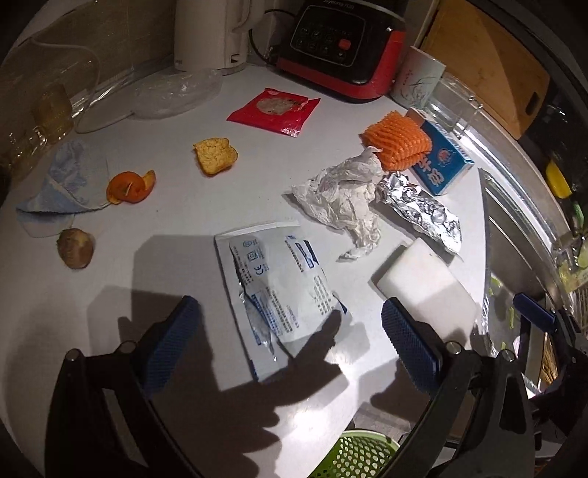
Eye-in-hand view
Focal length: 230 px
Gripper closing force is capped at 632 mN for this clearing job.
Q1. Is the spot at pixel column 404, row 215 nearer to the point the photo was taken from than the orange peel near column 131, row 188?
A1. no

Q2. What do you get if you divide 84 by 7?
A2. Dividing 84 by 7 gives 12.

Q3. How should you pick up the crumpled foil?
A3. Gently, with a light pinch

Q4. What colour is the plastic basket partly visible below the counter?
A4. Green

Q5. What is the distance between the camera and the white printed plastic packet near column 279, row 291 in centimetres?
A5. 14.1

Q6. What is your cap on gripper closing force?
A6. 632 mN

Q7. Kindly provide the distance between the white printed plastic packet near column 279, row 291 and the white worktop near column 176, row 228. (Unit: centimetres)
A7. 9.7

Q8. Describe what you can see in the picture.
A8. A gripper is over a white counter scattered with a printed packet, crumpled paper, foil, peel and other scraps, with a sink on the right and kitchen appliances at the back.

